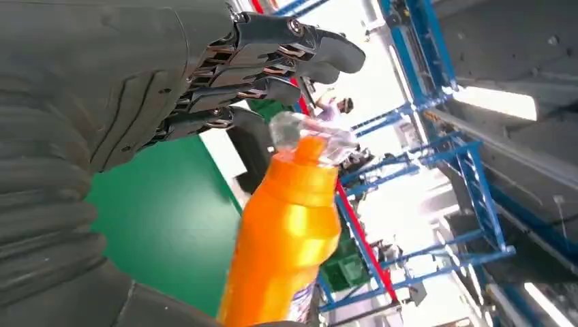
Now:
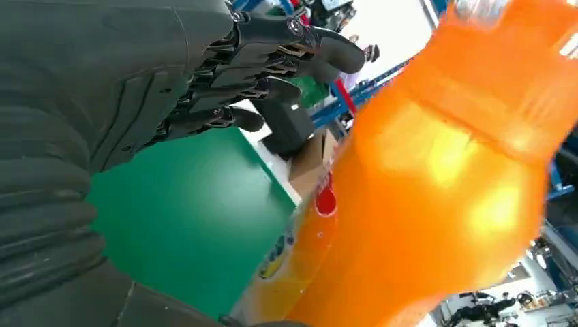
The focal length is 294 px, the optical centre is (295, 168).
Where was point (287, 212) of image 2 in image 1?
hidden
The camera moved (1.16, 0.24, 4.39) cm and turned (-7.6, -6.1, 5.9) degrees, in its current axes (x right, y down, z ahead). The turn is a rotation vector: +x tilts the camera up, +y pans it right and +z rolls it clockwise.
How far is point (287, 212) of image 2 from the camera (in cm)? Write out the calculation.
In image 1: hidden, so can't triangulate
Depth by eye ≈ 73.0 cm
